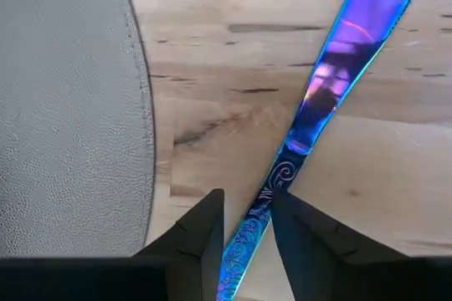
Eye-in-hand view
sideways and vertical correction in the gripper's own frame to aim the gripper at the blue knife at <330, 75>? 1.2 in to the right, then 1.8 in up
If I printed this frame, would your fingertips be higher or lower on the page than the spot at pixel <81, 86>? lower
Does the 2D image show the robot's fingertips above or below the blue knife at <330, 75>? below
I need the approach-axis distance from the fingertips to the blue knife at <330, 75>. approx. 0.4 in
